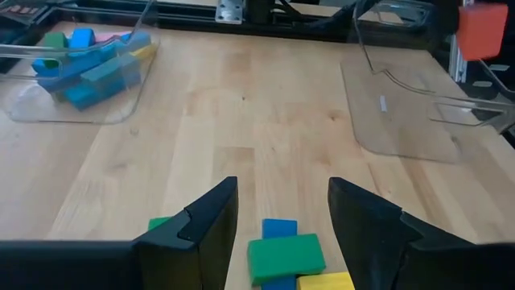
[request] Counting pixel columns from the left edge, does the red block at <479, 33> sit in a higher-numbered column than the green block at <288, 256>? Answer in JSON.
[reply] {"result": "yes"}
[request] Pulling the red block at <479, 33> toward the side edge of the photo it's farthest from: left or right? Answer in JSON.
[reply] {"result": "left"}
